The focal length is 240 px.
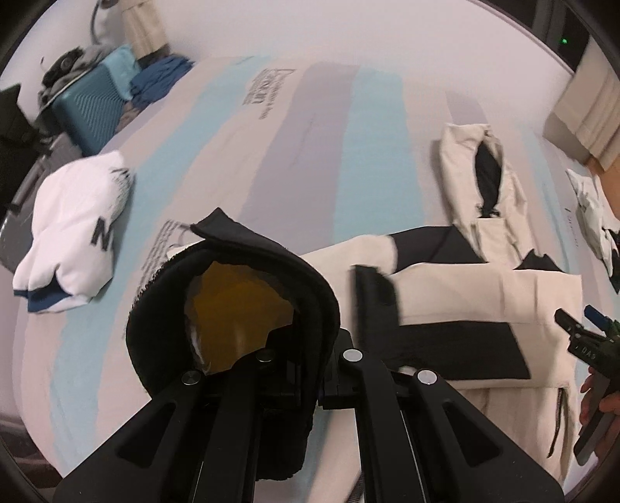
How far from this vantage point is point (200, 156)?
1.402 ft

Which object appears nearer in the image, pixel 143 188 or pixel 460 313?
pixel 460 313

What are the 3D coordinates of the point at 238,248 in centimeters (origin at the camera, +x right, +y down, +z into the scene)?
(-1.9, -0.2, 6.5)

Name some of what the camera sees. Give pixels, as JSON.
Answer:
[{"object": "folded white garment", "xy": [73, 231]}, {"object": "teal suitcase", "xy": [89, 108]}]

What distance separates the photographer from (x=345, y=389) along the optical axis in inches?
2.60

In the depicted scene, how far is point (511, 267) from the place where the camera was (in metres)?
0.305

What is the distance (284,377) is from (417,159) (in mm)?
490

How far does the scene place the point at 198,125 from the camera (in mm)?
477

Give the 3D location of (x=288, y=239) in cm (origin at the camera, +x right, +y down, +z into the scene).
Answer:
(-2.7, -2.4, 34.3)

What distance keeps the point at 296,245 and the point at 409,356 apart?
208 mm

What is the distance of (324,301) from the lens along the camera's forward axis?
76 millimetres

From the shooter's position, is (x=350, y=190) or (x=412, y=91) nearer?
(x=350, y=190)

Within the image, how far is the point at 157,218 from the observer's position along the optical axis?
1.173 feet

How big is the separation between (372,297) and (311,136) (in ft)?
1.186

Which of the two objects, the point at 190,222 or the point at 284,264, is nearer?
the point at 284,264

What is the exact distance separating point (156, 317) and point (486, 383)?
34.4 cm

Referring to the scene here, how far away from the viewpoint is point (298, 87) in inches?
21.05

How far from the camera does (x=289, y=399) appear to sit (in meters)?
0.063
